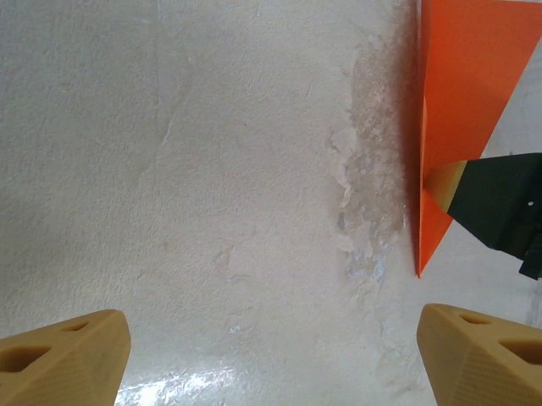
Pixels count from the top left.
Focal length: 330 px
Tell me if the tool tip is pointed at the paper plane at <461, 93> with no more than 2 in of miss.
No
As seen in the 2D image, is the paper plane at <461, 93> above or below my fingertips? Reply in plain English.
The paper plane at <461, 93> appears above the fingertips in the 2D image.
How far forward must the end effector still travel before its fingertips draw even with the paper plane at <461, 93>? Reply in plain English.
The remaining forward travel before the fingers are even with the paper plane at <461, 93> is 7 in.
